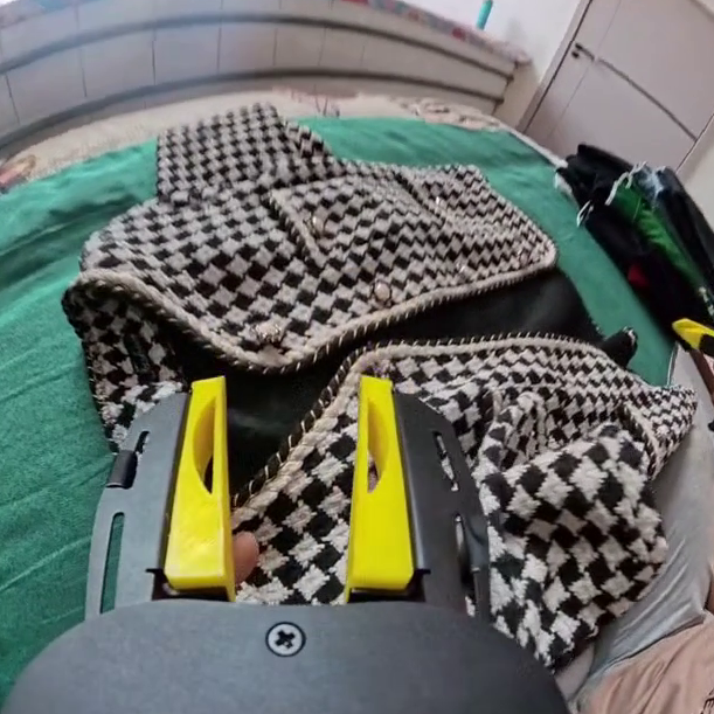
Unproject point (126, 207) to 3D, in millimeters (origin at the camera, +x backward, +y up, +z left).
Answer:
(-337, 205, 287)

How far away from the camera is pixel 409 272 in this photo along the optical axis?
381mm

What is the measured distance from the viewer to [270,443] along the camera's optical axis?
0.25 metres

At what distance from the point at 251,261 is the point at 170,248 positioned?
8.2 centimetres

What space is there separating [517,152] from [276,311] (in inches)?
40.77

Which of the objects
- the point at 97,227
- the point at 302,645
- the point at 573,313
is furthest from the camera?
the point at 573,313

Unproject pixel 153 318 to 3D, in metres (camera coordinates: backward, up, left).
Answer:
(-0.248, 0.037, 0.173)

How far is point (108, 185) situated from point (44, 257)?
0.13 meters

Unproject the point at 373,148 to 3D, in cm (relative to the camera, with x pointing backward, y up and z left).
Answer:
(-56.6, 39.3, -4.4)

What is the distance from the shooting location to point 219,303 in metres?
0.29

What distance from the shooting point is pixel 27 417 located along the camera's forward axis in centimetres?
18.9

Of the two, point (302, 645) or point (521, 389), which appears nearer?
point (302, 645)

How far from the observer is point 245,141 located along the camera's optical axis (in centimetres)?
40.6

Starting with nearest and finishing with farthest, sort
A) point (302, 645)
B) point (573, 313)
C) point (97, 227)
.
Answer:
point (302, 645), point (97, 227), point (573, 313)

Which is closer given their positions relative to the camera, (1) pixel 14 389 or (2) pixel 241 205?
(1) pixel 14 389

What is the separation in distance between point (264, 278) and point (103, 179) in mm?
307

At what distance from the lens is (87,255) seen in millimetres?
222

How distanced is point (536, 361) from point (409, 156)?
48.8 cm

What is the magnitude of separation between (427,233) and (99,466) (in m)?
0.45

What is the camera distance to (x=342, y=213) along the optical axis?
387mm

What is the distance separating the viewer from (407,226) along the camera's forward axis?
1.346ft

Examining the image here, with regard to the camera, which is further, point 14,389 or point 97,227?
point 97,227

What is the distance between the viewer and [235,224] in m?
0.32
